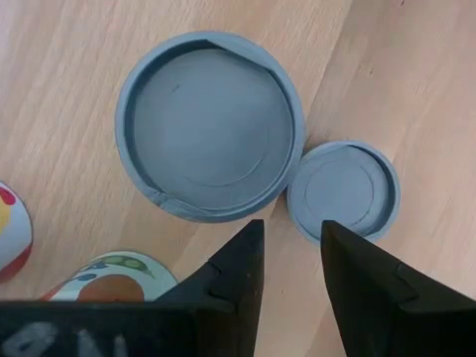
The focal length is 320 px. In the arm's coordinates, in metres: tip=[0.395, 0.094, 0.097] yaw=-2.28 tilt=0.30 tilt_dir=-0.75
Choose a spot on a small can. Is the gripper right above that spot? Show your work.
Small can: pixel (122, 277)
Spot straight below the gripper: (275, 197)
Offset right in the picture ~ -0.072 m
Offset up in the picture ~ -0.028 m
Picture right, in the arm's axes = (cos(yaw), sin(yaw)) = (cos(-2.28), sin(-2.28)) = (-0.651, -0.759)
Picture up, in the arm's axes = (-sin(yaw), cos(yaw)) = (0.759, -0.651)
Move = offset right * picture right + offset up * picture up = -0.072 * (-0.651, -0.759) + (-0.028) * (0.759, -0.651) = (0.026, 0.073) m
Target = tip + move = (0.395, 0.094) + (0.026, 0.073) = (0.421, 0.167) m
Distance to move = sqrt(0.026**2 + 0.073**2) = 0.077 m
Lined up (within 0.02 m)? 0.077 >= 0.02, so no
